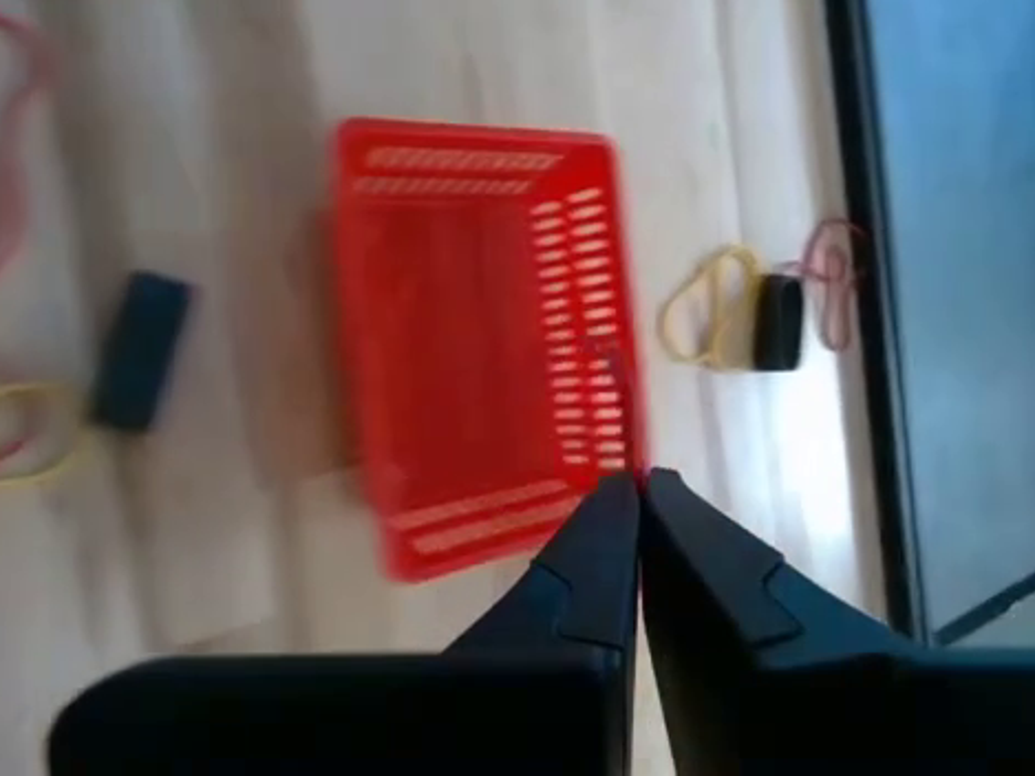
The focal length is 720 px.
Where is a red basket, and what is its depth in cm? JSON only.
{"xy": [486, 333], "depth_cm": 31.2}
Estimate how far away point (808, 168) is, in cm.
43.3
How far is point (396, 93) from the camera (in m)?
0.29
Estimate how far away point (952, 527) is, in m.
2.05
